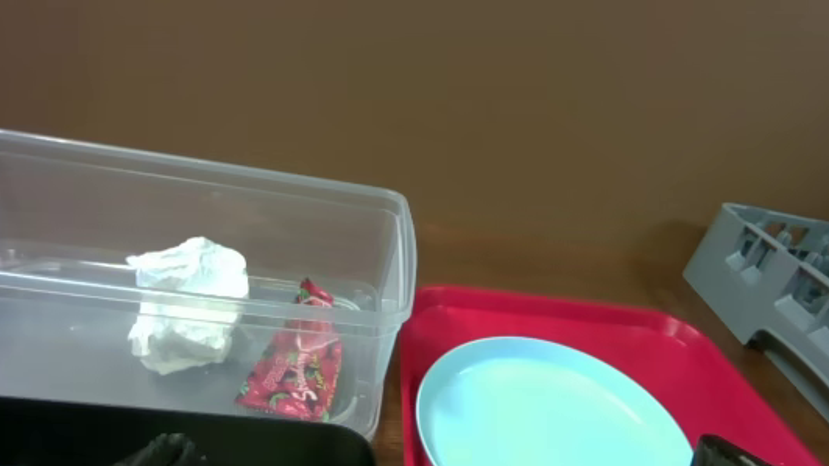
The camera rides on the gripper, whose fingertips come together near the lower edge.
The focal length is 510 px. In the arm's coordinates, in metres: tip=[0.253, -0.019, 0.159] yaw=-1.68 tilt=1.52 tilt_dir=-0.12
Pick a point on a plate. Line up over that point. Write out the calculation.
Plate: pixel (560, 452)
Where the gripper would land: below the image
Gap right in the image ~ 0.111 m
Gap up in the image ~ 0.172 m
Image right, in the arm's axes = (cos(yaw), sin(yaw)) = (cos(-1.68), sin(-1.68)) = (-0.109, -0.994)
Image up, in the arm's axes = (-sin(yaw), cos(yaw)) = (0.994, -0.109)
Move = gap right * image right + gap up * image up = 0.111 * (-0.109, -0.994) + 0.172 * (0.994, -0.109) = (0.159, -0.129) m
New position = tip + move = (0.253, -0.019) + (0.159, -0.129) = (0.412, -0.148) m
Distance to move = sqrt(0.159**2 + (-0.129)**2) = 0.205 m
Lined up before moving (within 0.02 m)? 0.205 >= 0.02, so no
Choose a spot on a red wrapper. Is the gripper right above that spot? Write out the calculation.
Red wrapper: pixel (289, 387)
Where the gripper would land: below the image
Gap right in the image ~ -0.071 m
Gap up in the image ~ 0.180 m
Image right, in the arm's axes = (cos(yaw), sin(yaw)) = (cos(-1.68), sin(-1.68)) = (-0.109, -0.994)
Image up, in the arm's axes = (-sin(yaw), cos(yaw)) = (0.994, -0.109)
Move = gap right * image right + gap up * image up = -0.071 * (-0.109, -0.994) + 0.180 * (0.994, -0.109) = (0.187, 0.051) m
New position = tip + move = (0.253, -0.019) + (0.187, 0.051) = (0.440, 0.032) m
Distance to move = sqrt(0.187**2 + 0.051**2) = 0.194 m
Lined up (within 0.02 m)? 0.194 >= 0.02, so no
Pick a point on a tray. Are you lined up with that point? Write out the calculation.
Tray: pixel (653, 348)
Where the gripper would land: below the image
Gap right in the image ~ 0.233 m
Gap up in the image ~ 0.320 m
Image right, in the arm's axes = (cos(yaw), sin(yaw)) = (cos(-1.68), sin(-1.68)) = (-0.109, -0.994)
Image up, in the arm's axes = (-sin(yaw), cos(yaw)) = (0.994, -0.109)
Move = gap right * image right + gap up * image up = 0.233 * (-0.109, -0.994) + 0.320 * (0.994, -0.109) = (0.293, -0.266) m
New position = tip + move = (0.253, -0.019) + (0.293, -0.266) = (0.546, -0.285) m
Distance to move = sqrt(0.293**2 + (-0.266)**2) = 0.396 m
Lined up (within 0.02 m)? 0.396 >= 0.02, so no
